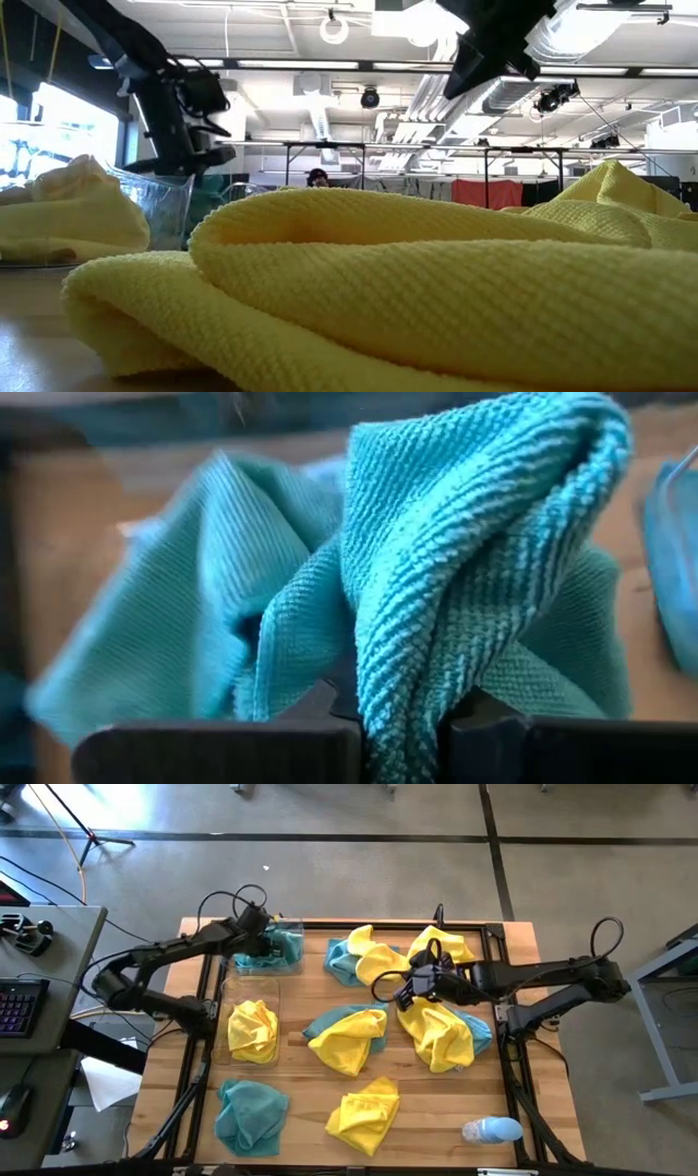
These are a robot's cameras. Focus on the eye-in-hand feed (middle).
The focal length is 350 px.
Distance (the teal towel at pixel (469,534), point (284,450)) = 140 millimetres.
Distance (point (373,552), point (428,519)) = 19 millimetres.
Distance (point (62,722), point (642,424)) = 323 millimetres.
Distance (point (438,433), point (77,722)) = 150 millimetres.
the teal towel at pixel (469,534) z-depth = 67 millimetres.
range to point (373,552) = 87 millimetres.
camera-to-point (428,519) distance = 71 millimetres.
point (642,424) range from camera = 208 millimetres.
